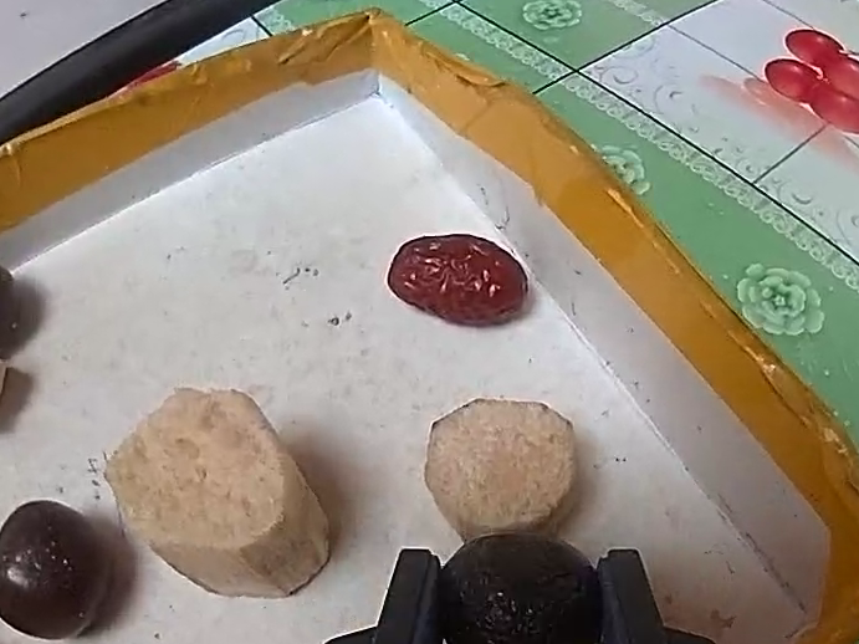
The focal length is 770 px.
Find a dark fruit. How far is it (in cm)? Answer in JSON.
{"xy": [517, 597], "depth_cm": 10.8}
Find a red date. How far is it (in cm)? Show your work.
Location: (455, 277)
Edge pixels: (398, 252), (522, 303)
Apparent size = √((522 - 398)² + (303 - 252)²) = 134 px
Real size ≈ 2.9 cm
Depth = focal length · real size / apparent size = 770 · 2.9 / 134 = 16.7 cm
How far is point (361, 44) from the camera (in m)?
0.191
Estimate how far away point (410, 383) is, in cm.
16.3
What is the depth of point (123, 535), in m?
0.143
